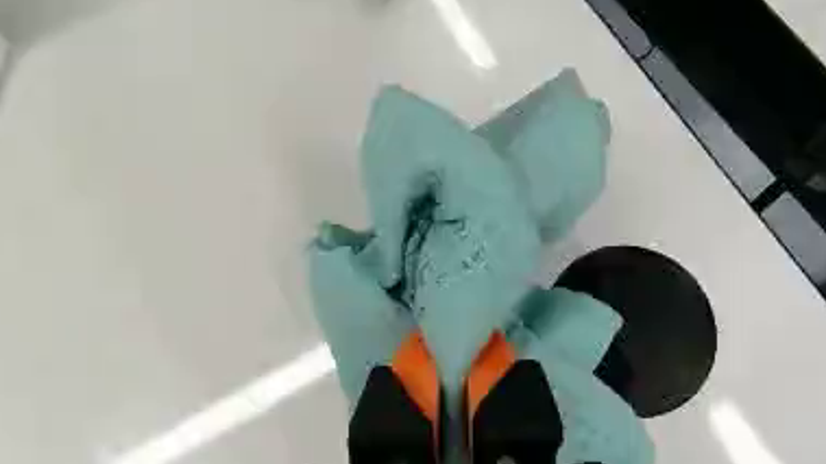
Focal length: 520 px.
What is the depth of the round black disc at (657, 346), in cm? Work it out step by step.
Physical size: about 8.8 cm
Edge pixels: (609, 247), (685, 402)
Size in the image = sqrt((685 - 609)^2 + (402 - 247)^2) = 173 px
Depth = focal length * physical size / size in the image = 520 * 8.8 / 173 = 26.5 cm
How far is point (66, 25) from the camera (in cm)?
33.5
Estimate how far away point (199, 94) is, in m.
0.319
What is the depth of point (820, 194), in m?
0.306
